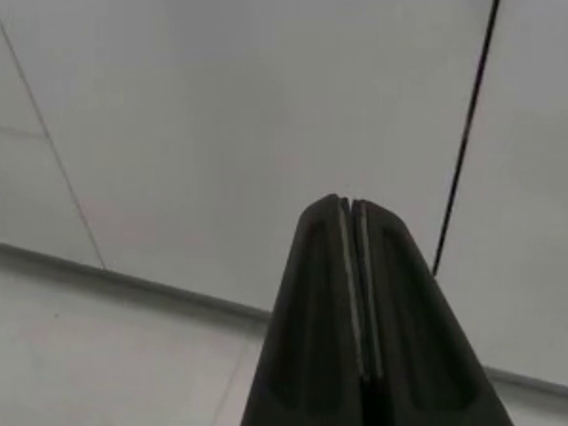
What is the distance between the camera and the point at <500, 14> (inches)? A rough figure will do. 16 inches.
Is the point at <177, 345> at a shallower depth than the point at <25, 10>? No.
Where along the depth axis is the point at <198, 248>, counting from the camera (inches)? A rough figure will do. 27 inches.
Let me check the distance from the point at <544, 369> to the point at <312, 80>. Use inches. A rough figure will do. 17 inches.
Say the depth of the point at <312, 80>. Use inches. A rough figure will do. 19 inches.
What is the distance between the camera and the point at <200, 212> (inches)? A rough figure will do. 25 inches.
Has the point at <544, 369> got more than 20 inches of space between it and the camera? Yes.
